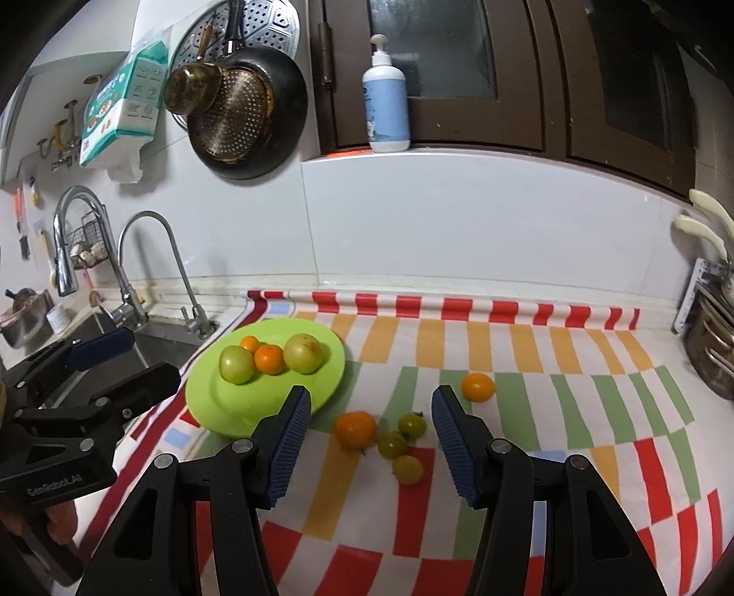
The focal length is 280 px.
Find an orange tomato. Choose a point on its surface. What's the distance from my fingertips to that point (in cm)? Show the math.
Where the fingertips would meet: at (373, 393), depth ≈ 12.9 cm
Orange tomato: at (354, 429), depth ≈ 24.3 cm
Forward = object depth − fingertip depth = 24.3 − 12.9 = 11.4 cm
Right of the fingertips ≈ -1.6 cm
Down from the fingertips ≈ 6.7 cm
Total distance = √(forward² + right² + down²) = √(11.4² + (-1.6)² + 6.7²) = 13.3 cm
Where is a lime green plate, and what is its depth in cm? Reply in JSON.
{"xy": [211, 404], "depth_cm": 29.6}
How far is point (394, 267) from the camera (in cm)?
43.1
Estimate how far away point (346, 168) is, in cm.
36.2
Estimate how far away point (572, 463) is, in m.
0.060
